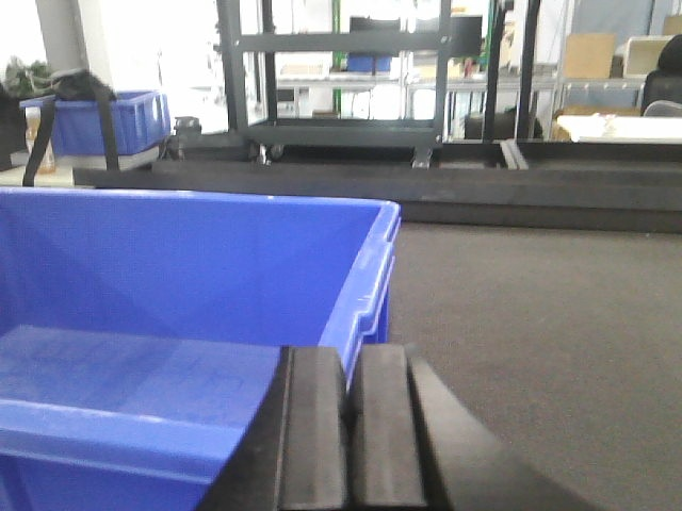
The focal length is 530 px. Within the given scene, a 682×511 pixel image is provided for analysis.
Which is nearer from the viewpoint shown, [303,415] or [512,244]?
[303,415]

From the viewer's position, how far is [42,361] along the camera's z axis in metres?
0.568

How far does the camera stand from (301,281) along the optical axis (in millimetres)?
546

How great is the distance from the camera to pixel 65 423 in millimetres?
226

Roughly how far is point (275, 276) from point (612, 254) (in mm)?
559

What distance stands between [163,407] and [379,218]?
0.264 meters

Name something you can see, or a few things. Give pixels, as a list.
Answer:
- smaller blue crate (78, 128)
- black metal rack (341, 86)

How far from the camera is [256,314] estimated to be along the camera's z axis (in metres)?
0.570

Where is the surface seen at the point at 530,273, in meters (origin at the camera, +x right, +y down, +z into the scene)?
(0.275, 0.051, 0.765)

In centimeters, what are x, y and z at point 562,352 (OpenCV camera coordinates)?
(23.8, 12.3, 56.7)

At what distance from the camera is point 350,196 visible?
1.023 m

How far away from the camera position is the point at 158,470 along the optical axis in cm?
21.4

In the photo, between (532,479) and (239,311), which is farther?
(239,311)

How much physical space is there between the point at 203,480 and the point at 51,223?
1.592ft

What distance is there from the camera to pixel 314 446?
83mm

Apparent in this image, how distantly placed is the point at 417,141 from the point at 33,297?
130.5cm

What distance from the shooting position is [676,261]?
786 millimetres

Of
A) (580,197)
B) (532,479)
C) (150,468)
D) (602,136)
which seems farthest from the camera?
(602,136)
